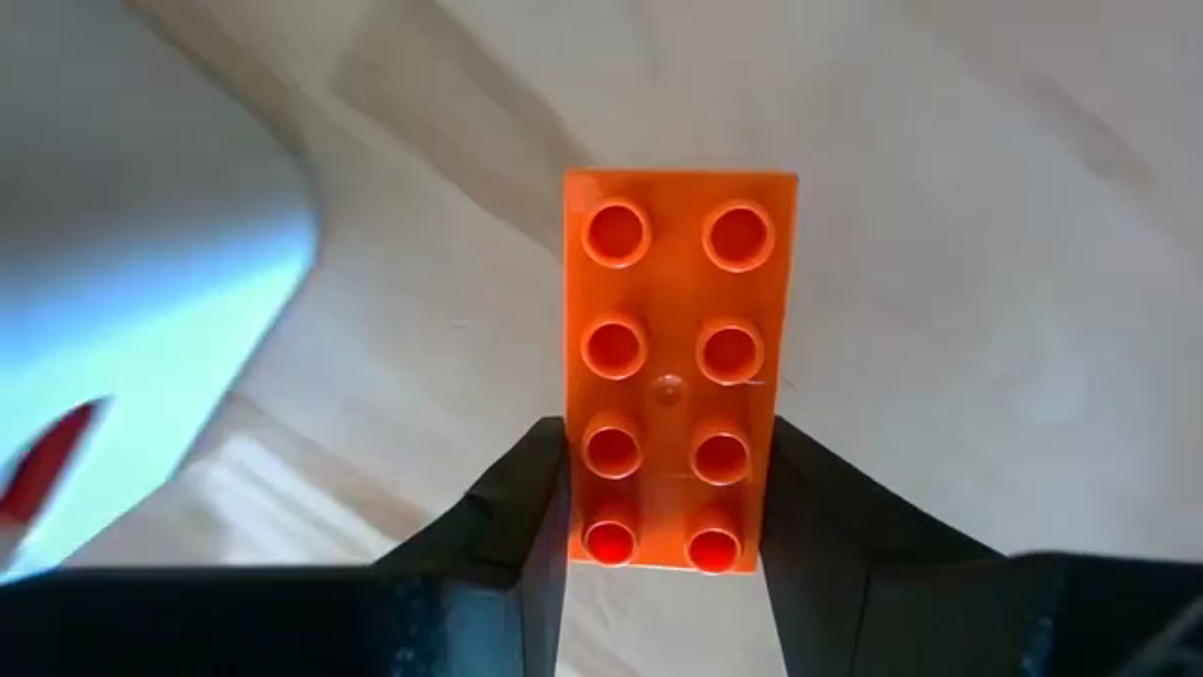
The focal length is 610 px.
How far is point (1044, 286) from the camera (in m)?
0.128
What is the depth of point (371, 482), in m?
0.165
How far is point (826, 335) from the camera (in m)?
0.137
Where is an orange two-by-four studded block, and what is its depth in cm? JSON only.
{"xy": [679, 236], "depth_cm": 8.1}
